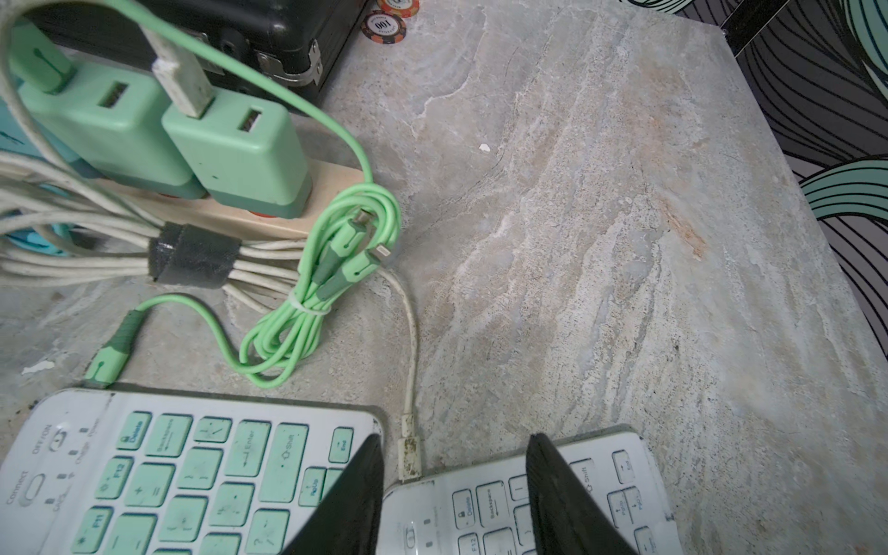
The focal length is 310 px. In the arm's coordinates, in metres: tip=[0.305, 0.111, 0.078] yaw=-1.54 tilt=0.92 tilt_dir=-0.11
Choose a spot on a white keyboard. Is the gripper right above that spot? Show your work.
White keyboard: pixel (500, 509)
Going straight down, the gripper lands at: (428, 445)
Error right in the image ≈ 0.036 m
Error up in the image ≈ -0.027 m
Image right, in the arm's axes = (cos(yaw), sin(yaw)) = (cos(-1.54), sin(-1.54)) = (0.031, -1.000)
Image up, in the arm's axes = (-sin(yaw), cos(yaw)) = (1.000, 0.031)
Move = error right × image right + error up × image up = 0.036 × (0.031, -1.000) + (-0.027) × (1.000, 0.031) = (-0.026, -0.037) m
Target = tip + move = (0.305, 0.111) + (-0.026, -0.037) = (0.279, 0.074) m
Length of the move = √((-0.026)² + (-0.037)²) = 0.045 m
Lined up (within 0.02 m)? 0.045 ≥ 0.02, so no
